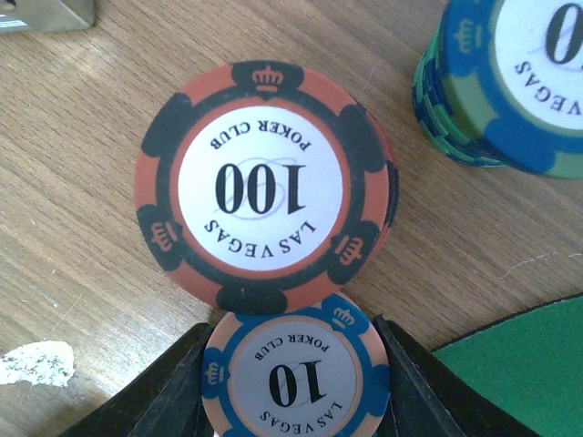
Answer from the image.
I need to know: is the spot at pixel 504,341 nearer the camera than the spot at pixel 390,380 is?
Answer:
No.
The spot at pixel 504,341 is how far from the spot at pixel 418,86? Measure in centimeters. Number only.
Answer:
7.1
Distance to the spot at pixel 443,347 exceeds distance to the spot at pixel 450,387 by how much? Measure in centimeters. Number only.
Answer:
3.6
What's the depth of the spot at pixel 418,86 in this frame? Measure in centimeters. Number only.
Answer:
8.8
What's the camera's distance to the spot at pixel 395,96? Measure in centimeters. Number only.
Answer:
9.4
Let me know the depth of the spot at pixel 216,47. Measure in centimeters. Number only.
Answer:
9.4
